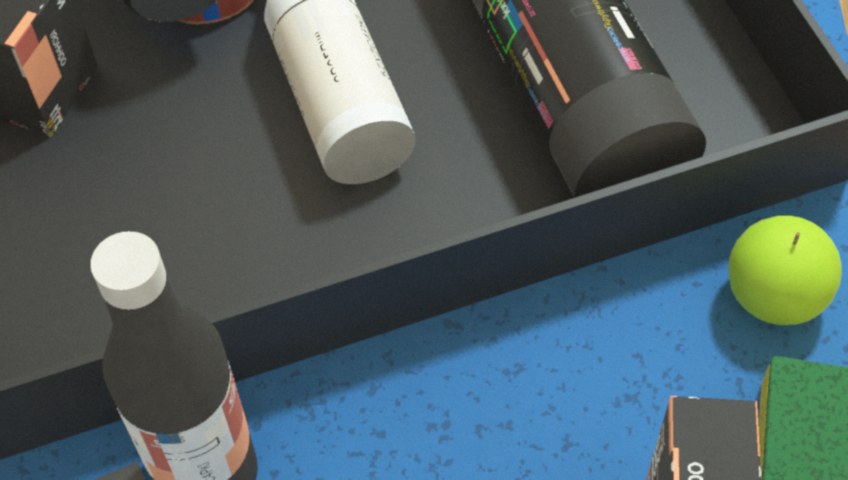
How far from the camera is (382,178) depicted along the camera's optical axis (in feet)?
2.983

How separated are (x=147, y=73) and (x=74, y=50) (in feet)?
0.181

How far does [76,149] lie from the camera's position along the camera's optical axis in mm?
927

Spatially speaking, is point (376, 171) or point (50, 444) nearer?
point (50, 444)

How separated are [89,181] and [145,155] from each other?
40mm

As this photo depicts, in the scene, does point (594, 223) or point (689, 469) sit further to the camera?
point (594, 223)

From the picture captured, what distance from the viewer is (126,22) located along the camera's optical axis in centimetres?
98.7

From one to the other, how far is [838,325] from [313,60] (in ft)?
1.202

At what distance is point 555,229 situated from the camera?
821mm

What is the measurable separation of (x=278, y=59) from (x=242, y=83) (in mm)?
32

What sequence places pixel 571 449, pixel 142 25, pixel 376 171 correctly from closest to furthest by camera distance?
pixel 571 449 < pixel 376 171 < pixel 142 25

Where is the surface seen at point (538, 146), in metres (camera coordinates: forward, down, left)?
(0.920, -0.062, -0.076)

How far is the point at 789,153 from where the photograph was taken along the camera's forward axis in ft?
2.779

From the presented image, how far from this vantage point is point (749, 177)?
2.801ft

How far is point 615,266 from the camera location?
0.873m

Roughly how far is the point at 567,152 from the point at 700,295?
122 mm

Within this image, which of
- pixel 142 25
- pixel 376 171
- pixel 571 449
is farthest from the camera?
pixel 142 25

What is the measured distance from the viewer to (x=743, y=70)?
95.1 cm

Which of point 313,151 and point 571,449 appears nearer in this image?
point 571,449

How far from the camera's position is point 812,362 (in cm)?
79.7

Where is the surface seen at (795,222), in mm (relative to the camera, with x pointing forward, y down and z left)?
(820, -10, -219)

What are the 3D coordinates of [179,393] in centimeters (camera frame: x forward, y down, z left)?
(66.7, 7.4, 11.7)

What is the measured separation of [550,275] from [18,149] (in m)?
0.365
